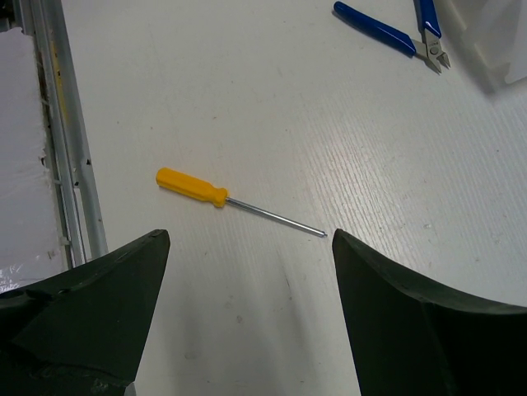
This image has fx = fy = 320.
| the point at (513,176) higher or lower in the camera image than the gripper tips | higher |
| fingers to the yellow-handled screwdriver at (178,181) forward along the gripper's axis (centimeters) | 11.9 |
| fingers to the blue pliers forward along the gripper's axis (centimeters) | 21.5 |
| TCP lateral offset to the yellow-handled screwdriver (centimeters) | 7.3 to the left |
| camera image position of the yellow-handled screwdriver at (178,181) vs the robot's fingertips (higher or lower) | higher |
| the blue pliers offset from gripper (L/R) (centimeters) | 15.8 to the right |
